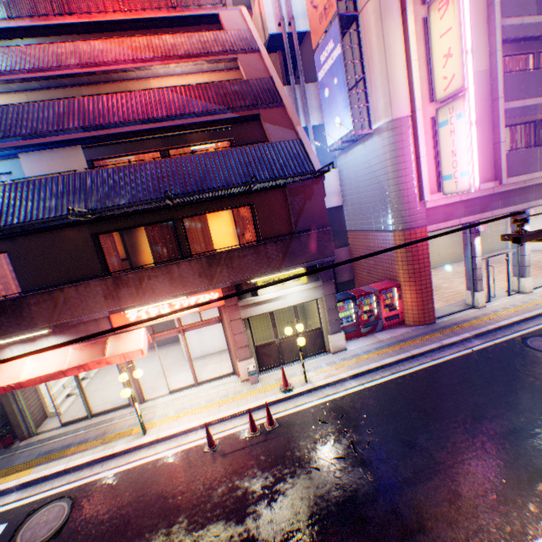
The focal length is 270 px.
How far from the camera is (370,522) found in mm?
5531

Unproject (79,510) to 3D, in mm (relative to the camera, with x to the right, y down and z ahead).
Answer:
(-5038, 6283, 7117)

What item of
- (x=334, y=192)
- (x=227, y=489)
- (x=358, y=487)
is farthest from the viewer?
(x=334, y=192)

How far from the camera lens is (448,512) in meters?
5.42

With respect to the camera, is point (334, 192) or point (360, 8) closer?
point (360, 8)

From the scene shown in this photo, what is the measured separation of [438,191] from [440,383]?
305 inches

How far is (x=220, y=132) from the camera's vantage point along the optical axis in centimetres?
1159

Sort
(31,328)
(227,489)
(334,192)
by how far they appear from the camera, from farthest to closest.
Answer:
(334,192) > (31,328) > (227,489)

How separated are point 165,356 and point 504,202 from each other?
18.6 metres

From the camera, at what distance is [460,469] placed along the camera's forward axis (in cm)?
618

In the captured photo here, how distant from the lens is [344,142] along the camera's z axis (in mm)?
13164

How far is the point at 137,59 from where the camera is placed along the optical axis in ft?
37.9

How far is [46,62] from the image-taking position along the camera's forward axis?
1108 cm

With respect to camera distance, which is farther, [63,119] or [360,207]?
[360,207]

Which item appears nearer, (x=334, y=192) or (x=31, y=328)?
(x=31, y=328)

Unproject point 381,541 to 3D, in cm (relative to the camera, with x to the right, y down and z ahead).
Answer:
(211, 518, 518)

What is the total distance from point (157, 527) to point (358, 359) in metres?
8.07

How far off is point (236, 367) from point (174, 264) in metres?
5.16

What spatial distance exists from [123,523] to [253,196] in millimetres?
10251

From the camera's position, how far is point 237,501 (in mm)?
6492

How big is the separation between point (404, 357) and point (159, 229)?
10607mm

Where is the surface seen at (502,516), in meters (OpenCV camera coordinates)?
(4.44, 4.70, 5.19)

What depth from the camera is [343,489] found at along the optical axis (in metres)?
6.29
